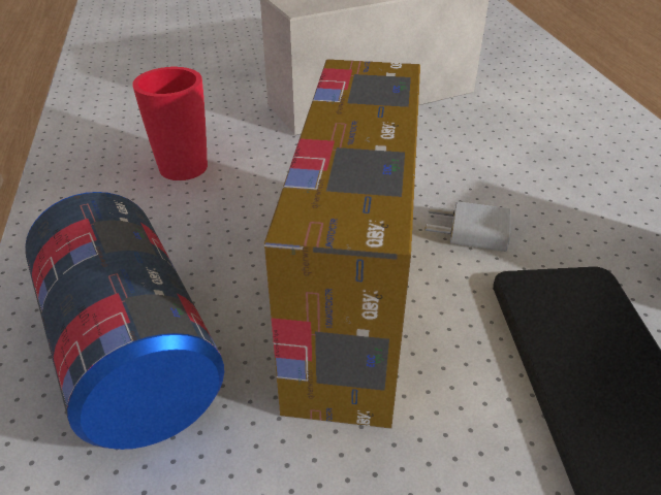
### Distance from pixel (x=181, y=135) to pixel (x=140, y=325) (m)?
Approx. 0.20 m

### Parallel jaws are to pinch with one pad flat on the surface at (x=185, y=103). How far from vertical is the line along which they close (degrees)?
Approx. 87°

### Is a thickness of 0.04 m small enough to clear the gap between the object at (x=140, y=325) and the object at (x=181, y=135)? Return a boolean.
True

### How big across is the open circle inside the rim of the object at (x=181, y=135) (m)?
Approx. 0.04 m

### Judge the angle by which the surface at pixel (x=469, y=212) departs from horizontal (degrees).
Approx. 0°

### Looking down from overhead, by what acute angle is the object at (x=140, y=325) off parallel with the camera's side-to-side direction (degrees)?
Approx. 61°

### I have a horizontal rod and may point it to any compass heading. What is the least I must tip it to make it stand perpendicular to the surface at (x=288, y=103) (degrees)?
Approx. 0°

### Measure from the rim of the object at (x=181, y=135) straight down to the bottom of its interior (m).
Approx. 0.06 m

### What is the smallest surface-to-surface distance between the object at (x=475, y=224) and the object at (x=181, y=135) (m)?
Approx. 0.17 m

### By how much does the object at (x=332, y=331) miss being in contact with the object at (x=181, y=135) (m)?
Approx. 0.10 m

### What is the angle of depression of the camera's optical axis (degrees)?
Approx. 40°

